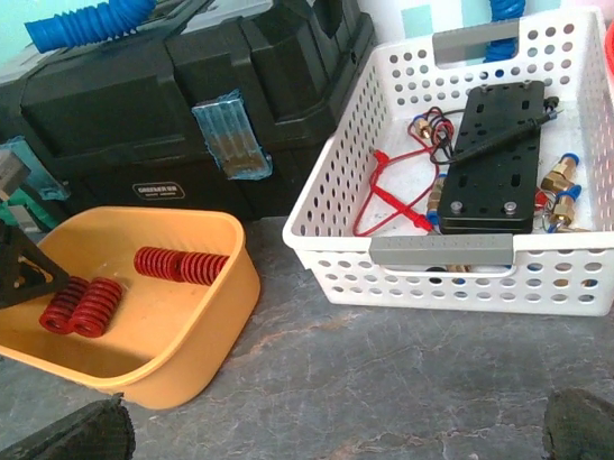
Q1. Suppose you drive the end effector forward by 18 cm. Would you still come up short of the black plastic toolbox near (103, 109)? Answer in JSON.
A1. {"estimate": true}

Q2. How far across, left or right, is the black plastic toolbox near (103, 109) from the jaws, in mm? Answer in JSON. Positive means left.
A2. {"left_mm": 194}

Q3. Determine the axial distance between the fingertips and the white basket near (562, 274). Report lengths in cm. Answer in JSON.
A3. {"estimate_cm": 14.9}

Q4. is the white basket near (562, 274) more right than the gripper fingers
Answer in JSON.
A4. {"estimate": true}

